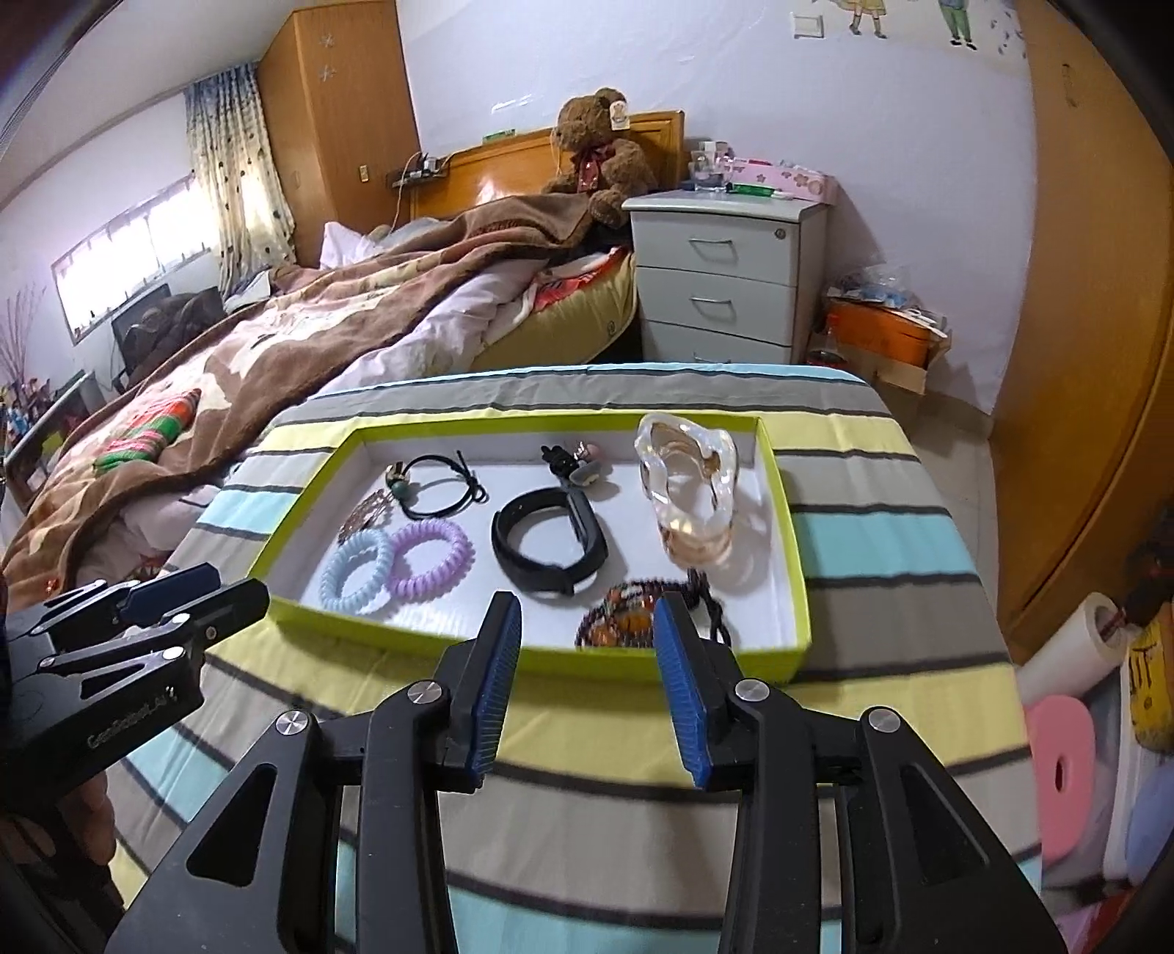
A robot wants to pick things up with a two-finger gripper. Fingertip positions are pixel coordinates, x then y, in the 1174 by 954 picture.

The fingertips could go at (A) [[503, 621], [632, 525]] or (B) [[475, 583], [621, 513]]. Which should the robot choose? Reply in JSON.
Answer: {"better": "B", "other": "blocked"}

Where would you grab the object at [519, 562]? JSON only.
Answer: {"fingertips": [[478, 566], [618, 528]]}

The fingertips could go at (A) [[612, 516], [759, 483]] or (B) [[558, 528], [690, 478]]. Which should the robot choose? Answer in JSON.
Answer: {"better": "A", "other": "finger_hits_object"}

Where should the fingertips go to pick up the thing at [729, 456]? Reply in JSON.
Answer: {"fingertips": [[625, 502], [745, 482]]}

